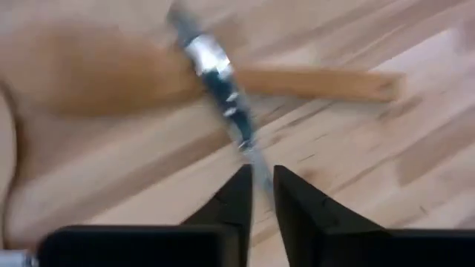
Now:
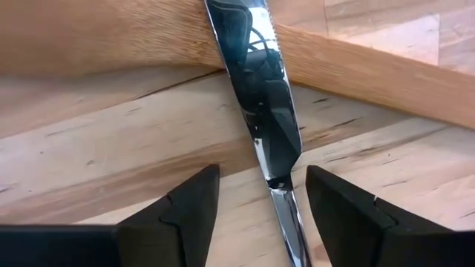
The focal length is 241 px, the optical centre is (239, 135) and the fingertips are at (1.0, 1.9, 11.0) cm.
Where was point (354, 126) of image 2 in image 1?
[283, 109]
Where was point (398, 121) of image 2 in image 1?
[307, 102]
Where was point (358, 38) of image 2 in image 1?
[274, 62]
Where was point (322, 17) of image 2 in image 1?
[253, 55]
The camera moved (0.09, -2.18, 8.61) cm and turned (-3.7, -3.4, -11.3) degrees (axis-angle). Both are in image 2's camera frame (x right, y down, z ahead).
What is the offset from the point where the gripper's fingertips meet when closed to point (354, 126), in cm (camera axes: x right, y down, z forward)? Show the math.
Same point in image 1: (283, 109)
Lens distortion: small
Corrected for the turn = (283, 109) rotated by (3.7, 3.4, 11.3) degrees = (304, 104)
Shift in x = 304 - 354 = -50 px
Pixels from centre = 304 - 239 = 65 px
Depth = (focal length * move right - pixels from centre * move ahead) / shift = (241 * 0.09 - 65 * 8.61) / (-50) = (21.69 - 559.65) / (-50) = -537.96 / (-50) = 10.8 cm
Right of the camera = (x - centre x) * depth / focal length = (354 - 239) * 10.8 / 241 = 5.2 cm
Down from the camera = (y - centre y) * depth / focal length = (126 - 135) * 10.8 / 241 = -0.4 cm
Offset = (right, down, depth) - fingertips = (5.2, -0.4, 10.8) - (1.0, 1.9, 11.0) = (4.2, -2.3, -0.2) cm
Is that point where the fingertips would close? no
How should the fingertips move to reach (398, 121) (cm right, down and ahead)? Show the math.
Same point in image 1: (307, 102)
Lens distortion: small
Corrected for the turn = (307, 102) rotated by (3.7, 3.4, 11.3) degrees = (330, 101)
Shift in x = 330 - 398 = -68 px
Pixels from centre = 330 - 239 = 91 px
Depth = (focal length * move right - pixels from centre * move ahead) / shift = (241 * 0.09 - 91 * 8.61) / (-68) = (21.69 - 783.51) / (-68) = -761.82 / (-68) = 11.2 cm
Right of the camera = (x - centre x) * depth / focal length = (398 - 239) * 11.2 / 241 = 7.4 cm
Down from the camera = (y - centre y) * depth / focal length = (121 - 135) * 11.2 / 241 = -0.7 cm
Offset = (right, down, depth) - fingertips = (7.4, -0.7, 11.2) - (1.0, 1.9, 11.0) = (6.4, -2.6, 0.2) cm
Is that point where the fingertips would close? no
